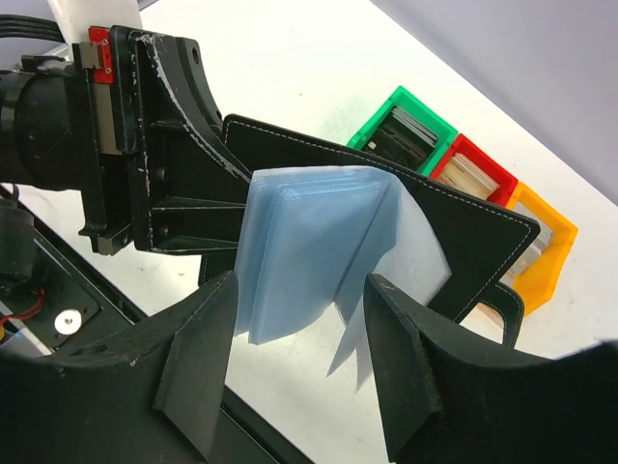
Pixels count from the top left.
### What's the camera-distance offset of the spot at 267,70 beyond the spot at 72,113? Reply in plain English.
I'd say 49.2 cm.

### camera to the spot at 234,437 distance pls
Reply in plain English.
Approximately 46.1 cm.

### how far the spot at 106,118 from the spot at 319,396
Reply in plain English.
Looks like 44.3 cm.

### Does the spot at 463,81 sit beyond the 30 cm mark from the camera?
Yes.

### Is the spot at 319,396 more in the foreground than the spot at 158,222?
No.

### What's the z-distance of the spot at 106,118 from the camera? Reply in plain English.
I'd estimate 15.6 cm.

